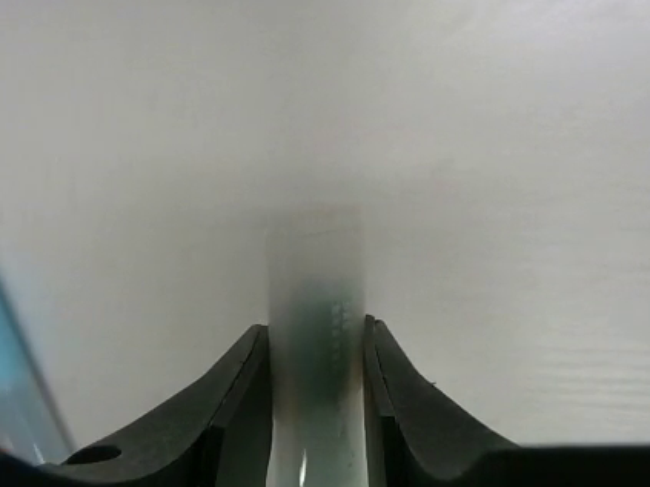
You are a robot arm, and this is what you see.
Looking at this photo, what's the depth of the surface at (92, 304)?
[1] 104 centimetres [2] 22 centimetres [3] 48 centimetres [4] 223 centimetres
[2]
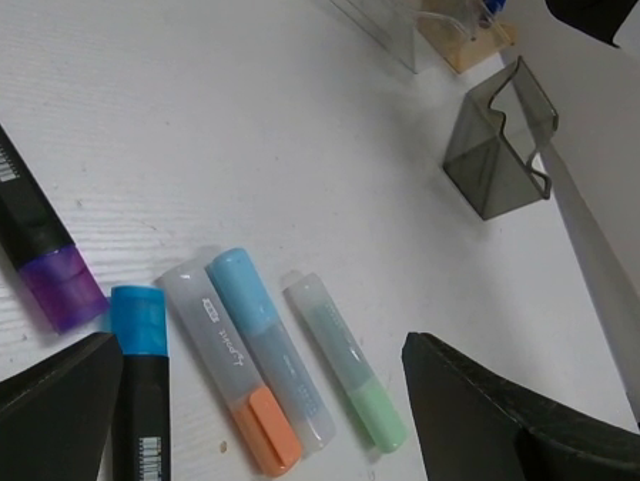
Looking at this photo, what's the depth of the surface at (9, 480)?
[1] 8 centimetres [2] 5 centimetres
[1]
